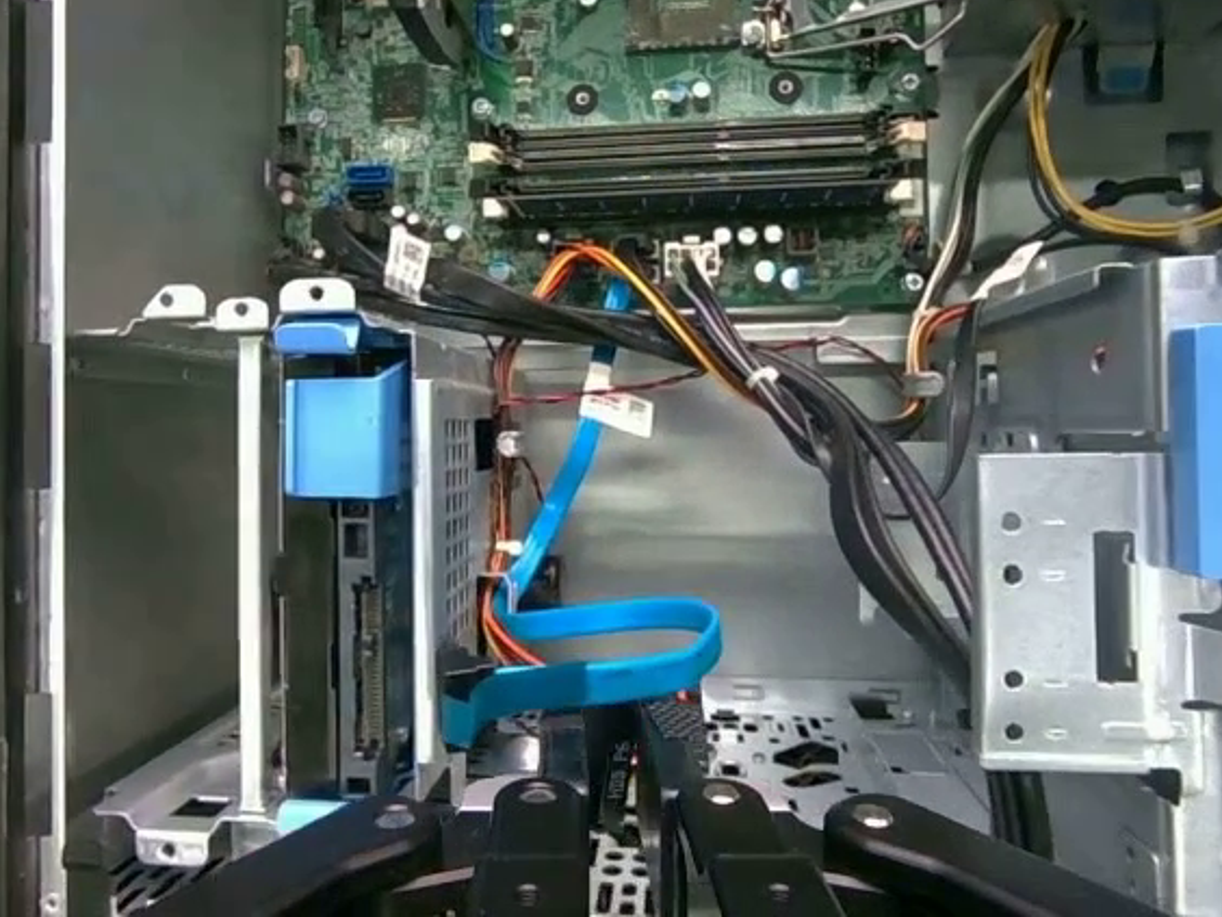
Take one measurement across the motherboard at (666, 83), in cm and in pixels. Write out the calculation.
Real size: about 24.5 cm
Opposite edges: (287, 64), (932, 97)
Apparent size = sqrt((932 - 287)^2 + (97 - 64)^2) = 646 px
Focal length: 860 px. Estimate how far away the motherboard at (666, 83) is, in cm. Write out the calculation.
Distance from the camera = focal length * real size / apparent size = 860 * 24.5 / 646 = 32.6 cm
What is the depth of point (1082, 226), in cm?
26.9
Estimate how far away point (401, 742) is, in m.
0.196
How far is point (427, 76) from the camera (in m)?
0.333
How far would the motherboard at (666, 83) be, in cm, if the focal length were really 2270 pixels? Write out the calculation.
Distance from the camera = focal length * real size / apparent size = 2270 * 24.5 / 646 = 86.1 cm
